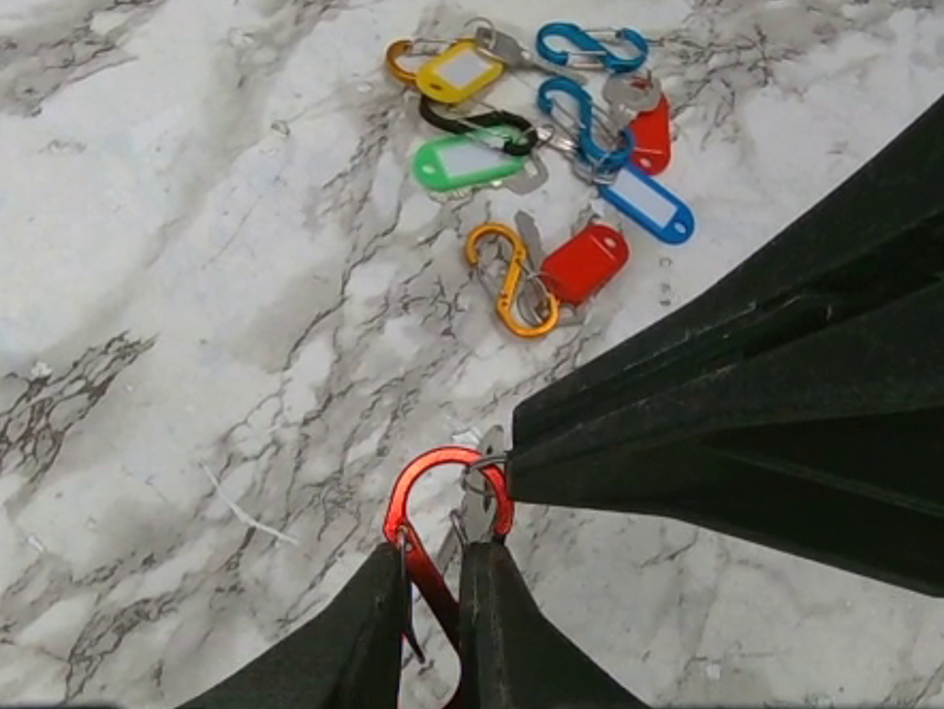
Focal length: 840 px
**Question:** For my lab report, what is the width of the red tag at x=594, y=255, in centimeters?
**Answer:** 2.2

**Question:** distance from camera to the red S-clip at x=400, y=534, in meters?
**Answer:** 0.147

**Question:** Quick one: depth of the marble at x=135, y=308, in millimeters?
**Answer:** 293

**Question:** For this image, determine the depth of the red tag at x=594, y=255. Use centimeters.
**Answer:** 33.6

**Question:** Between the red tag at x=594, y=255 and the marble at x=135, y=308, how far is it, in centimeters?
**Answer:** 17.5

